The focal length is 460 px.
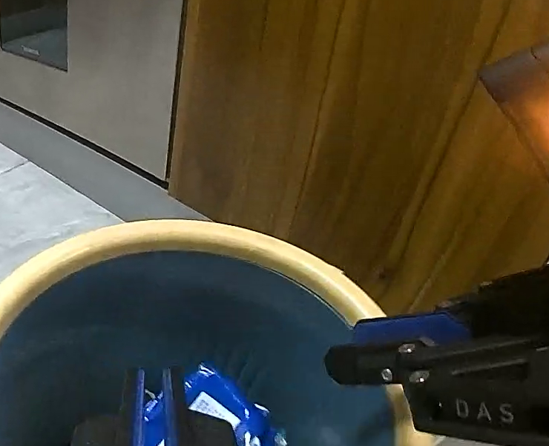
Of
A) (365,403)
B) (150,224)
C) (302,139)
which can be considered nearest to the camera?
(365,403)

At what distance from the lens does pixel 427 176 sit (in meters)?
0.418

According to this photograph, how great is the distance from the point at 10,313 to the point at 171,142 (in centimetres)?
37.9

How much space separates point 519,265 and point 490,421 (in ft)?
1.128

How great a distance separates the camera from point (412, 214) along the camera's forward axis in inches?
17.43

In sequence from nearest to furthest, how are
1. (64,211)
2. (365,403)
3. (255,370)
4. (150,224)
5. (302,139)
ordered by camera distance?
(365,403)
(150,224)
(255,370)
(302,139)
(64,211)

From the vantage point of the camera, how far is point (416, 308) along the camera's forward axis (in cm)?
48.3

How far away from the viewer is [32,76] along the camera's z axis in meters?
0.643

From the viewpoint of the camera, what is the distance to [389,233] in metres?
0.464

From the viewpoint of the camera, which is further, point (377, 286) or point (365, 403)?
point (377, 286)

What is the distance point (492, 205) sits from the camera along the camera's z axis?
39.3 centimetres

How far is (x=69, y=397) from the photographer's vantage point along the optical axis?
0.284 meters

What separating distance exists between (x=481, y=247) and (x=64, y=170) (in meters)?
0.650

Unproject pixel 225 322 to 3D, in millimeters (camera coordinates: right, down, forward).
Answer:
(-35, 74, 334)

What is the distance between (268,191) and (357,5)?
23.2 cm

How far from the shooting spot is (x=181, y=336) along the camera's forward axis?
0.337 m

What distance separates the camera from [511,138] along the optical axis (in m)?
0.360

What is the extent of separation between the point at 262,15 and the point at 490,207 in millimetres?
281

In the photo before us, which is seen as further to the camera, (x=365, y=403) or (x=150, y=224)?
(x=150, y=224)

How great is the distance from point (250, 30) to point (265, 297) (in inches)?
10.84

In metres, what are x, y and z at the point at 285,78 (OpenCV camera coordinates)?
(0.016, -0.145, 0.447)

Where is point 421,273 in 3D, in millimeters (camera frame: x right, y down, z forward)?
(157, 49, 463)

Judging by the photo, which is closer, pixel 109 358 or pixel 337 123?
pixel 109 358
